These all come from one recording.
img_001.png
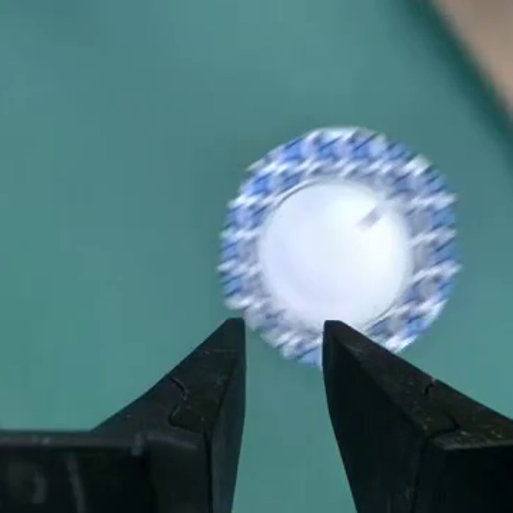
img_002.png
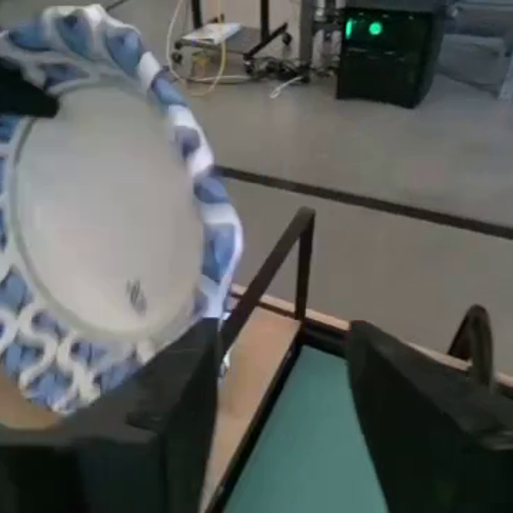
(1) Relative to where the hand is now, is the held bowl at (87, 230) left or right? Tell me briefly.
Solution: I'd say left.
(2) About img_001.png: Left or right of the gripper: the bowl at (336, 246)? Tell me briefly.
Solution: Hmm, right.
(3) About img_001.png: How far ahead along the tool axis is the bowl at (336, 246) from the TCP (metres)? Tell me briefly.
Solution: About 0.274 m along the axis.
